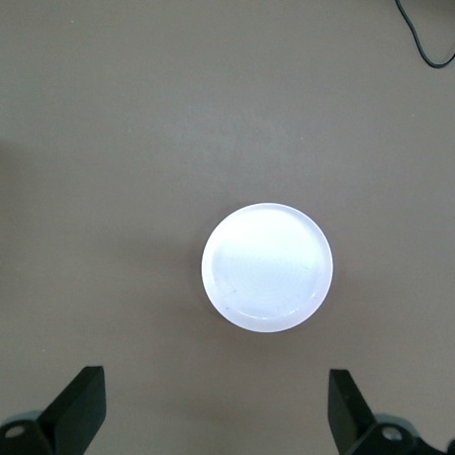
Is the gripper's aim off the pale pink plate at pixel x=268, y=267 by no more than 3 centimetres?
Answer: no
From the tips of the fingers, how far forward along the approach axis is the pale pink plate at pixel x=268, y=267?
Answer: Something like 38.2 centimetres.
